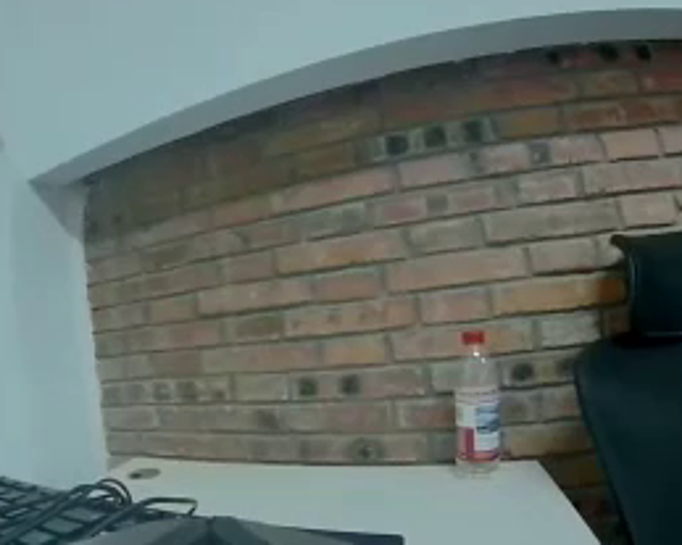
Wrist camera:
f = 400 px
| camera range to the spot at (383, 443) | 71.1 cm |
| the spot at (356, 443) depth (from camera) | 71.9 cm |
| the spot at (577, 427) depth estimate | 66.1 cm |
